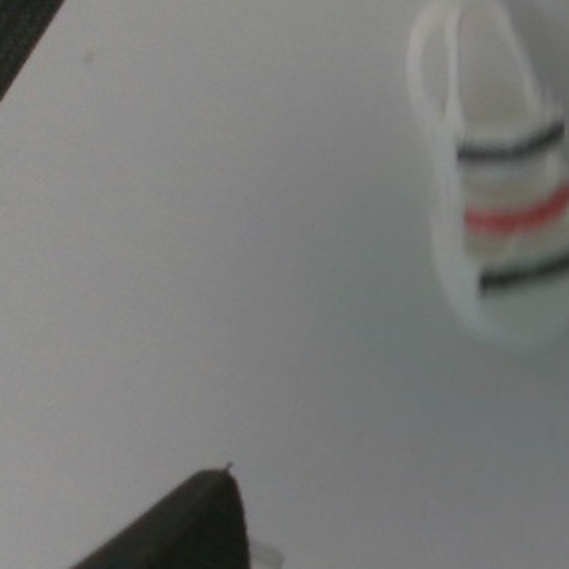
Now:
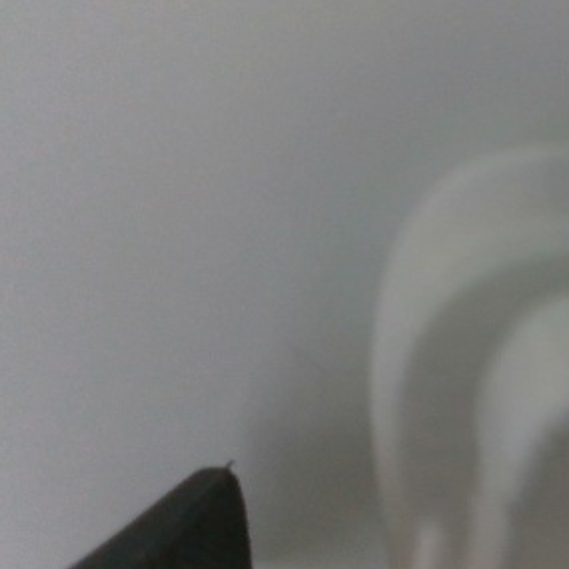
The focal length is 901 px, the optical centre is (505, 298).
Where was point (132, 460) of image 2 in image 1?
[323, 171]
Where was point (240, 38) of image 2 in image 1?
[347, 5]
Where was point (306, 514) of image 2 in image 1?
[395, 183]
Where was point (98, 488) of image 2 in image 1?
[311, 184]
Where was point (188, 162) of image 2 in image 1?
[333, 51]
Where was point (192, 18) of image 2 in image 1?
[329, 1]
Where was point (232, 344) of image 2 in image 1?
[357, 119]
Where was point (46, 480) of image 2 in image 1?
[290, 183]
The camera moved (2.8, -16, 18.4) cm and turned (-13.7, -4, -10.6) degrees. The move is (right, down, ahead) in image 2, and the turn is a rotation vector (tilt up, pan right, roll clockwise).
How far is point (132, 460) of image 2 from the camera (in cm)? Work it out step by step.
Match in image 1: (323, 171)
Lens distortion: small
With the camera's turn undone = (323, 171) rotated by (13.7, 4, 10.6) degrees = (426, -85)
Parallax in y = -85 - 460 = -545 px
Pixels from centre = -85 - 298 = -383 px
Depth = (focal length * move down - pixels from centre * move ahead) / parallax = (901 * (-16) - (-383) * 18.4) / (-545) = (-14416 - (-7047.2)) / (-545) = -7368.8 / (-545) = 13.5 cm
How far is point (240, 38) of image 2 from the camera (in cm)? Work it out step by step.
Match in image 1: (347, 5)
Lens distortion: small
With the camera's turn undone = (347, 5) rotated by (13.7, 4, 10.6) degrees = (480, -276)
Parallax in y = -276 - 38 = -314 px
Pixels from centre = -276 - 298 = -574 px
Depth = (focal length * move down - pixels from centre * move ahead) / parallax = (901 * (-16) - (-574) * 18.4) / (-314) = (-14416 - (-10561.6)) / (-314) = -3854.4 / (-314) = 12.3 cm
